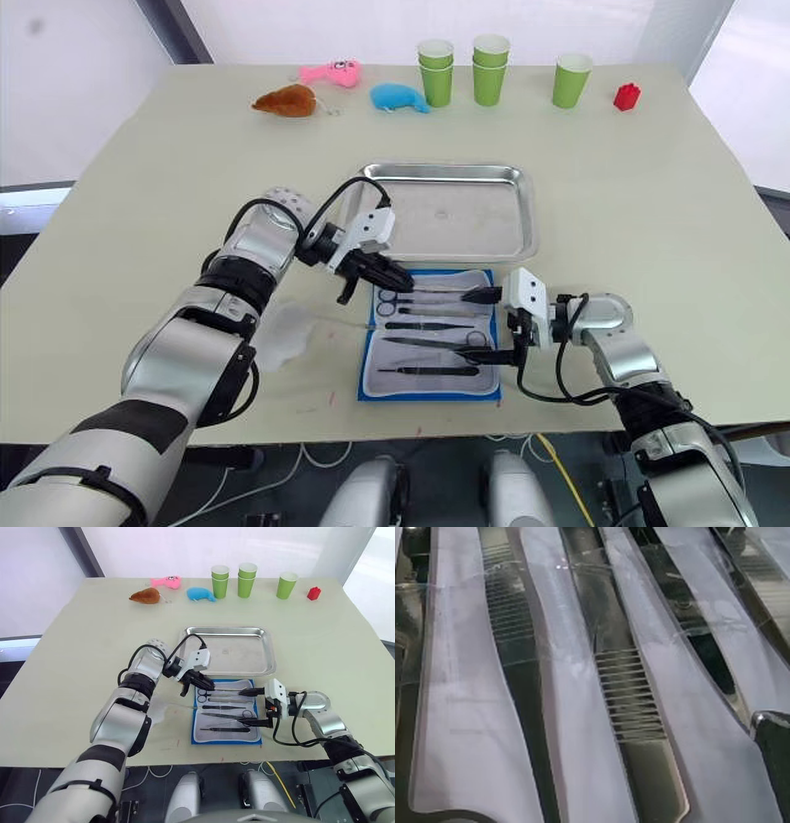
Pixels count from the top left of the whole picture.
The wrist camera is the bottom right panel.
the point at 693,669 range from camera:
12 cm
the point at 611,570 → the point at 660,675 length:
4 cm
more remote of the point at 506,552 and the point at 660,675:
the point at 506,552
